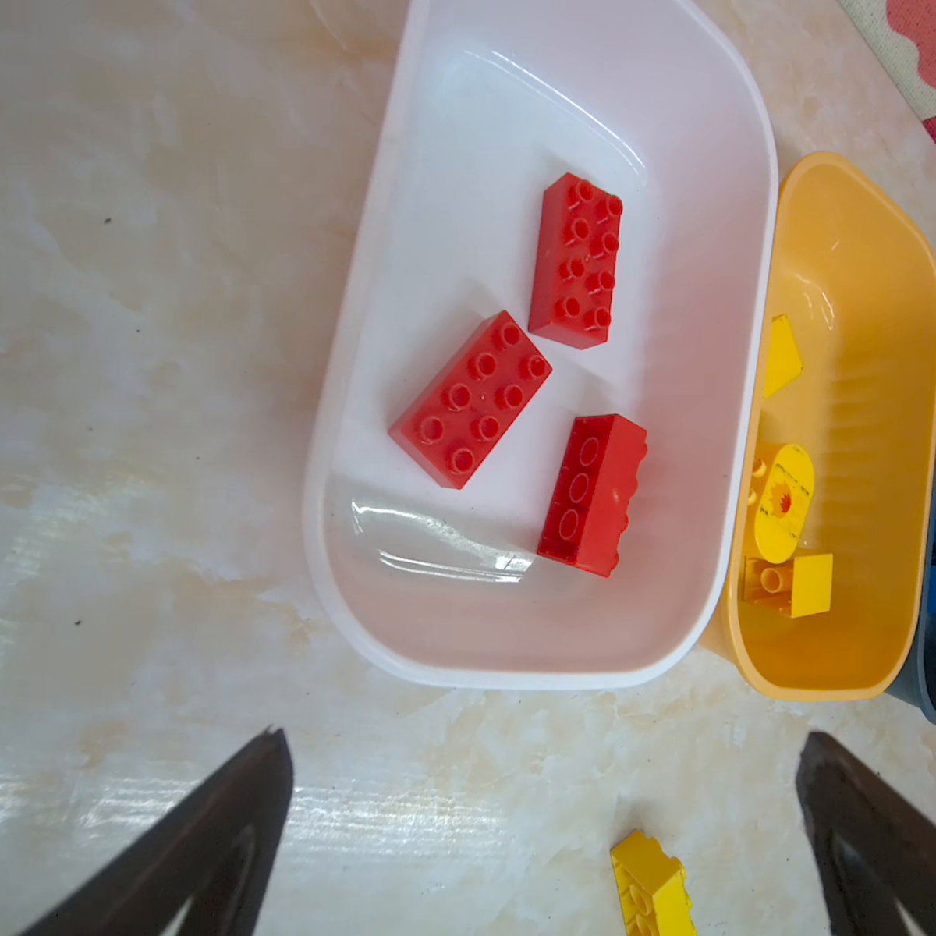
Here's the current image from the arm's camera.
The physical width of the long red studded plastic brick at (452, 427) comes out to 3 cm.
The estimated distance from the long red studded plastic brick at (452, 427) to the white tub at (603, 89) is 16 cm.
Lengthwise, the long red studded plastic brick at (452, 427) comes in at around 7 cm.
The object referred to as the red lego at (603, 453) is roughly 6 cm long.
